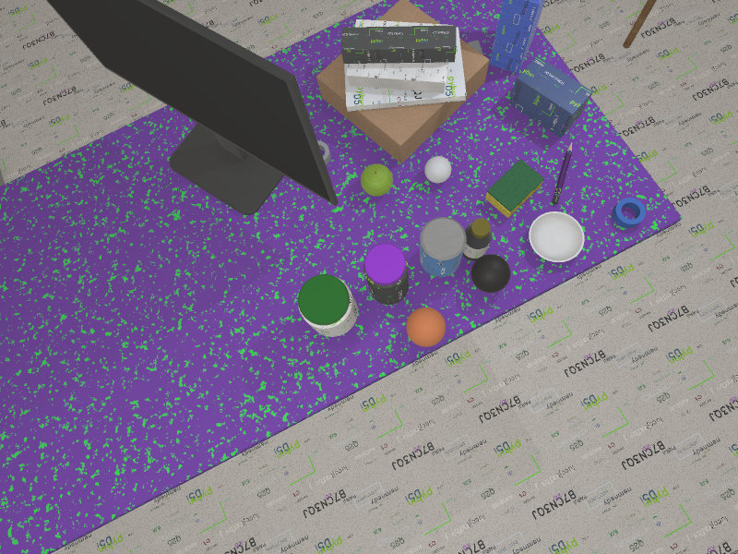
Operator: Depth of the monitor at (x=208, y=97) from the viewer?
A: 254.7 centimeters
B: 139.2 centimeters
C: 41.6 centimeters
D: 76.1 centimeters
Robot: D: 76.1 centimeters
Operator: Depth of the surface at (x=235, y=100) from the viewer?
A: 249.2 centimeters
B: 132.2 centimeters
C: 70.2 centimeters
Robot: C: 70.2 centimeters
Operator: Depth of the bowl at (x=556, y=236) from the viewer?
A: 52.7 centimeters
B: 162.2 centimeters
C: 92.4 centimeters
D: 284.7 centimeters
Robot: C: 92.4 centimeters
Operator: Depth of the ball at (x=437, y=169) from the viewer?
A: 159.7 centimeters
B: 93.2 centimeters
Robot: B: 93.2 centimeters
Operator: Depth of the surface at (x=679, y=235) from the viewer?
A: 185.6 centimeters
B: 115.9 centimeters
Robot: A: 185.6 centimeters
